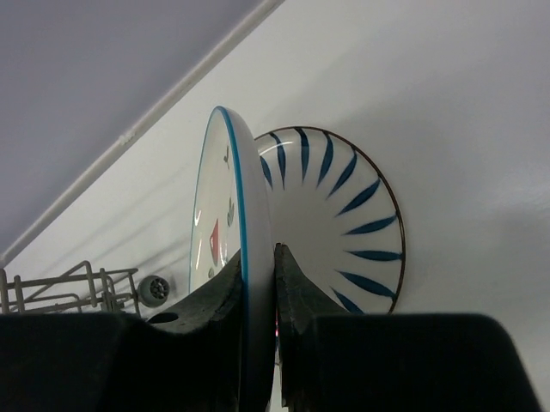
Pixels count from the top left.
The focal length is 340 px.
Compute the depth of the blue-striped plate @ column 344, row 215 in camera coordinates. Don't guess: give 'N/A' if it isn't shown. 259 millimeters
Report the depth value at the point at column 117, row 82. 387 millimeters
